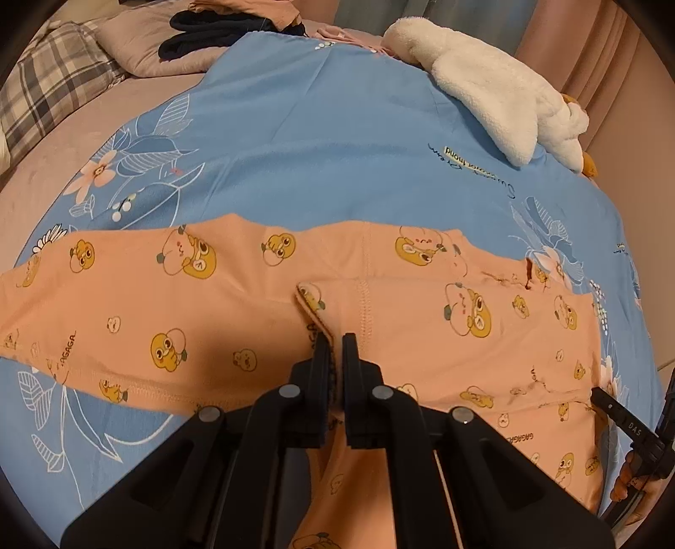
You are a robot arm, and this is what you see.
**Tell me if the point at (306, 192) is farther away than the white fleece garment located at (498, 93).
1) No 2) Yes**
1

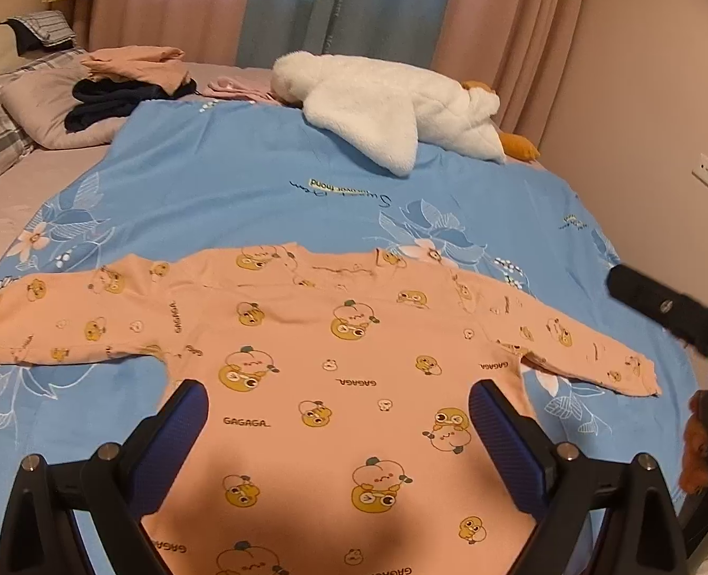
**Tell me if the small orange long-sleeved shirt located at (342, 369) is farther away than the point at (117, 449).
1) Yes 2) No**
1

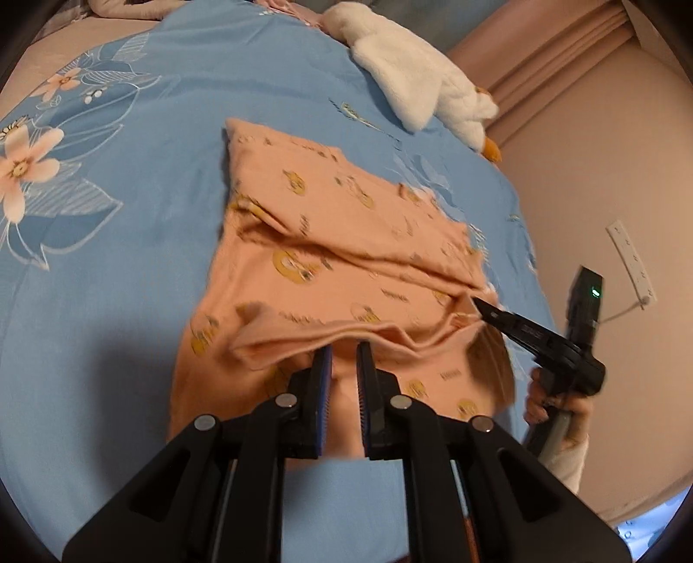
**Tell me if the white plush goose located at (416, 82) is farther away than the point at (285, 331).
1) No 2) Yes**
2

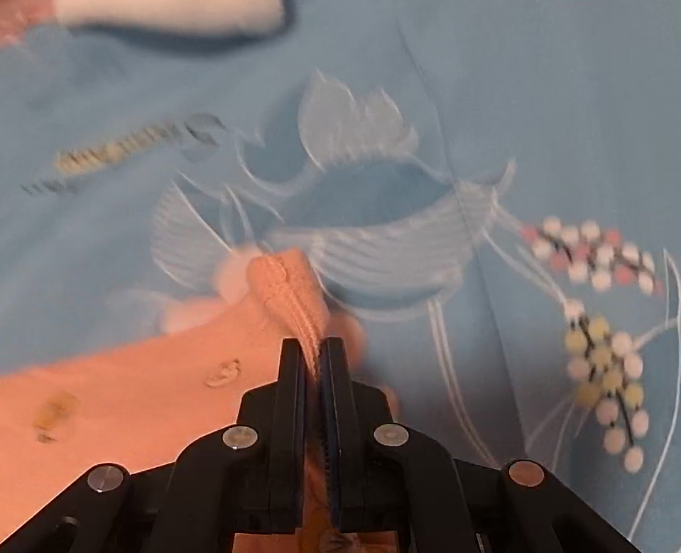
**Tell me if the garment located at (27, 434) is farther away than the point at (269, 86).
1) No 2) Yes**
1

